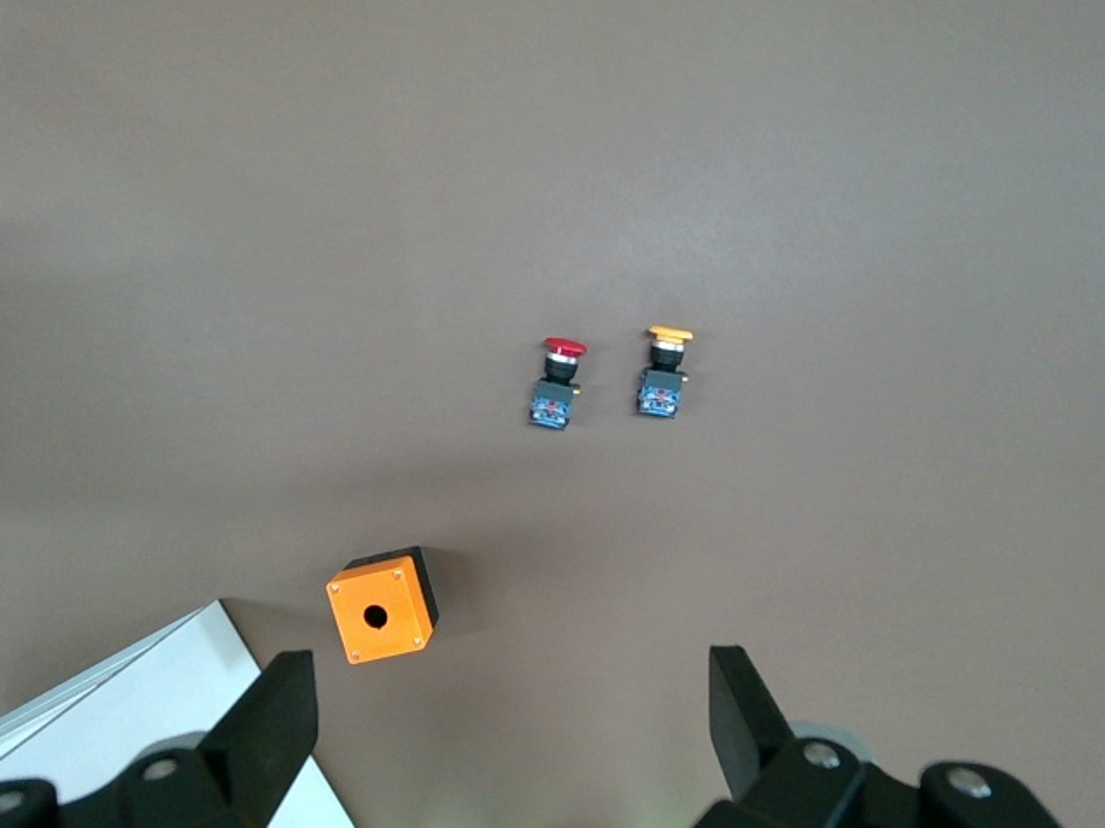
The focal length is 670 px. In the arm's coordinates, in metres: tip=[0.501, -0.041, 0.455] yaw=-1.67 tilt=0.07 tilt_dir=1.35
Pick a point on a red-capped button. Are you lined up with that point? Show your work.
Red-capped button: at (574, 349)
Where the gripper would land: (576, 427)
Error right in the image ≈ 0.000 m
Error up in the image ≈ 0.072 m
Image right, in the arm's axes = (cos(yaw), sin(yaw)) = (cos(-1.67), sin(-1.67)) = (-0.099, -0.995)
Image up, in the arm's axes = (-sin(yaw), cos(yaw)) = (0.995, -0.099)
Move = error right × image right + error up × image up = 0.000 × (-0.099, -0.995) + 0.072 × (0.995, -0.099) = (0.072, -0.007) m
Goal = tip + move = (0.501, -0.041) + (0.072, -0.007) = (0.573, -0.048) m
Length of the move = √(0.072² + (-0.007)²) = 0.072 m
Lined up (within 0.02 m)? 0.072 ≥ 0.02, so no
